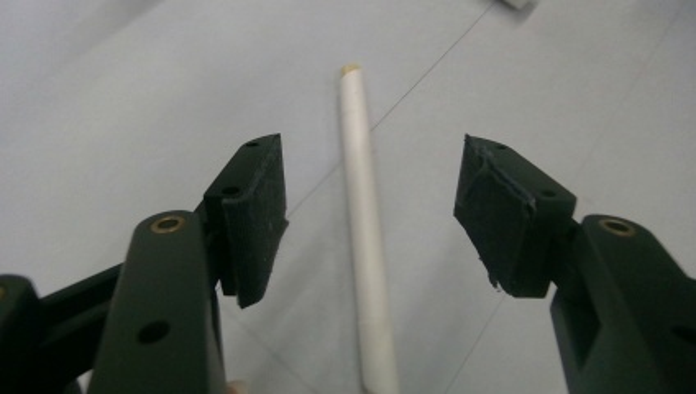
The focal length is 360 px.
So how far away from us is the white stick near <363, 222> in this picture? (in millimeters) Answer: Roughly 151 millimeters.
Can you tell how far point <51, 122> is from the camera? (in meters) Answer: Roughly 0.159 meters.
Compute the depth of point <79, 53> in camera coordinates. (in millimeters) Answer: Roughly 174 millimeters.
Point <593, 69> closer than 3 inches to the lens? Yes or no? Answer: No.
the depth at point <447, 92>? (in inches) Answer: Roughly 7.2 inches.
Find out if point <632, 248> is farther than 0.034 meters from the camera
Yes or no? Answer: Yes.
